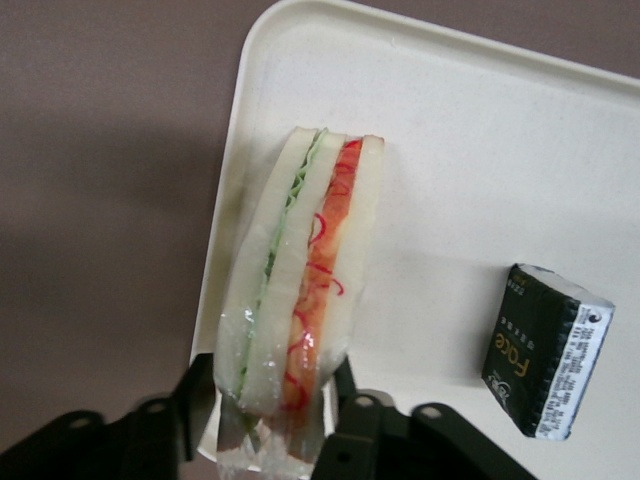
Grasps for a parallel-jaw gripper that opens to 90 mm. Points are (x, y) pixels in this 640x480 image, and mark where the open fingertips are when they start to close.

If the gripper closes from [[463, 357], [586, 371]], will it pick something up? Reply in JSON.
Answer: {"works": true}

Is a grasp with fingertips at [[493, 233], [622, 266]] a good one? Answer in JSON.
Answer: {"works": false, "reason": "slips"}

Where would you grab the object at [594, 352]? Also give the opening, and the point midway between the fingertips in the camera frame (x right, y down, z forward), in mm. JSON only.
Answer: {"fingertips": [[495, 412], [573, 266]], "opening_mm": 90, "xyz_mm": [111, 52, 203]}

